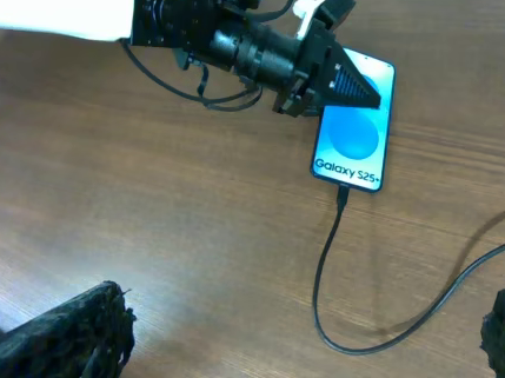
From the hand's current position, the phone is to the right.
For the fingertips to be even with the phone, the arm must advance thirty-two centimetres.
